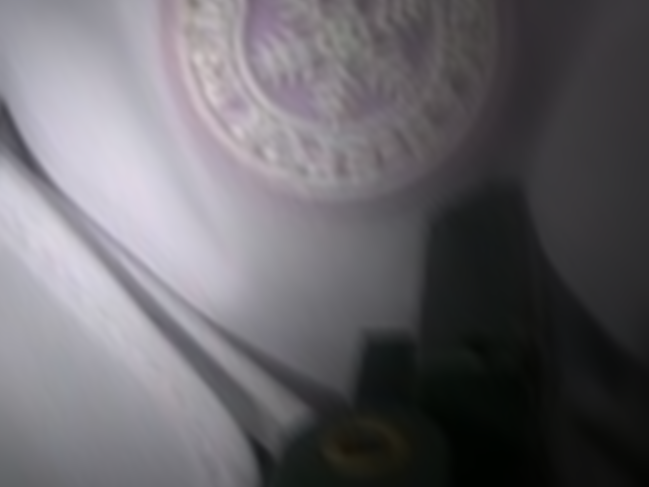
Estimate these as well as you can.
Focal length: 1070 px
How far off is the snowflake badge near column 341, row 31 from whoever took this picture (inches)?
About 3.6 inches
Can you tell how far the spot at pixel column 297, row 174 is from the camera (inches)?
About 3.7 inches
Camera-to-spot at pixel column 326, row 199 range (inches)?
About 3.7 inches
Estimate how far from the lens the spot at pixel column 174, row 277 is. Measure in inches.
About 3.8 inches
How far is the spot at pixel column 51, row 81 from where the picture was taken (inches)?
About 4.0 inches
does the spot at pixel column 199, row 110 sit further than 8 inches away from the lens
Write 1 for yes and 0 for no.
0
